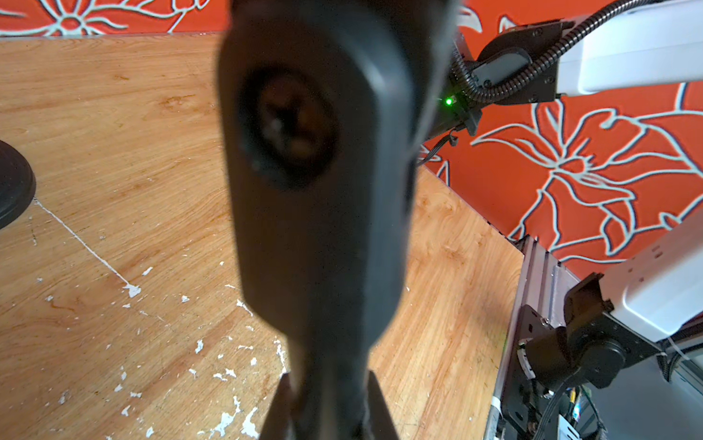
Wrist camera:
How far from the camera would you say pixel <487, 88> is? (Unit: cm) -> 31
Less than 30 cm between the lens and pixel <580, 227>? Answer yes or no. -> No
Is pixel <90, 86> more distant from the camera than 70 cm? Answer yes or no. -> No
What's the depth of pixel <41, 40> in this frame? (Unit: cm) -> 38
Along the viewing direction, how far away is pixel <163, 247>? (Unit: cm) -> 31
